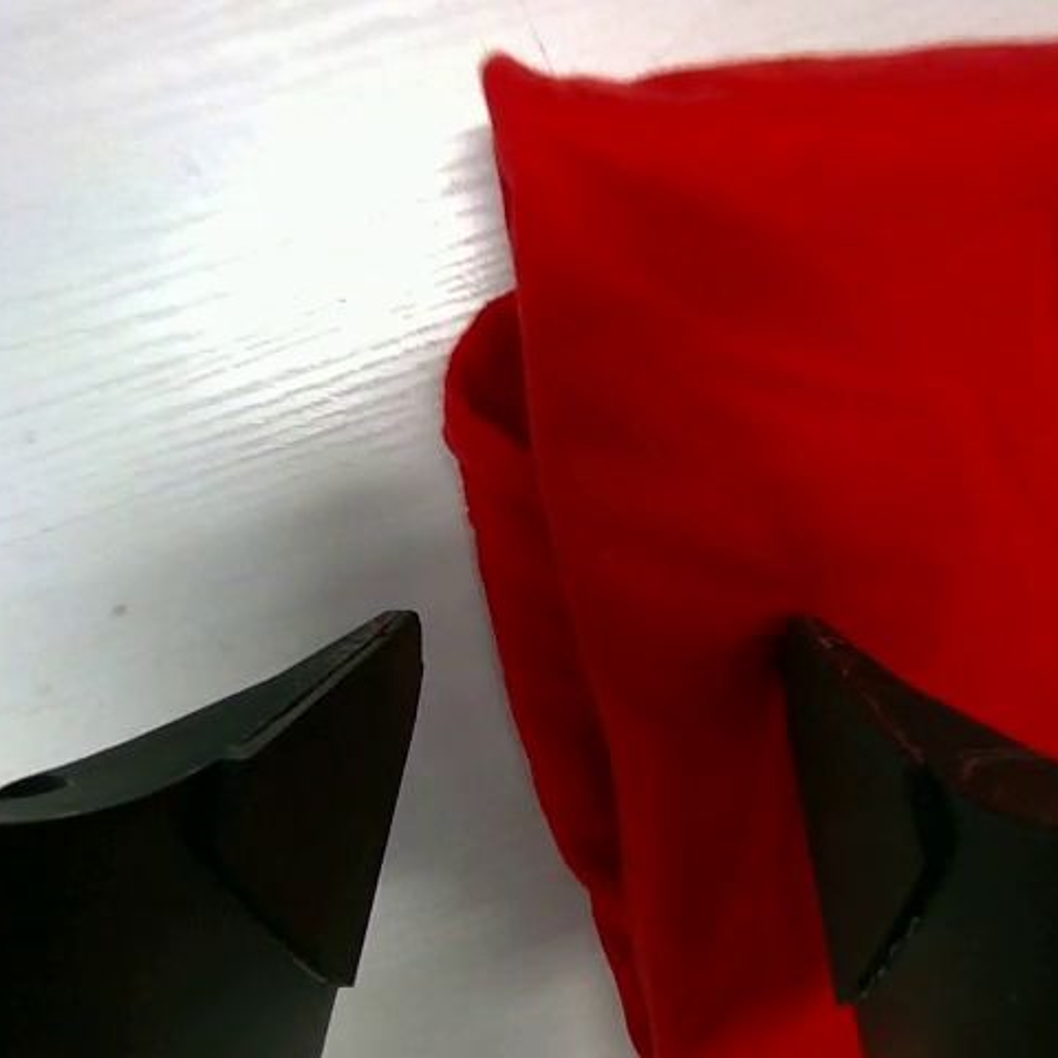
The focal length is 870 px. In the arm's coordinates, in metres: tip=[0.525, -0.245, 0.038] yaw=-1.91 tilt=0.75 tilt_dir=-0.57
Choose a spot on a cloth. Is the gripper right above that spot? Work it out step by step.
Cloth: pixel (946, 351)
Spot straight below the gripper: (598, 634)
Error right in the image ≈ 0.061 m
Error up in the image ≈ 0.048 m
Image right, in the arm's axes = (cos(yaw), sin(yaw)) = (cos(-1.91), sin(-1.91)) = (-0.333, -0.943)
Image up, in the arm's axes = (-sin(yaw), cos(yaw)) = (0.943, -0.333)
Move = error right × image right + error up × image up = 0.061 × (-0.333, -0.943) + 0.048 × (0.943, -0.333) = (0.025, -0.074) m
Target = tip + move = (0.525, -0.245) + (0.025, -0.074) = (0.550, -0.319) m
Distance to move = √(0.025² + (-0.074)²) = 0.078 m
Lined up (within 0.02 m)? 0.078 ≥ 0.02, so no
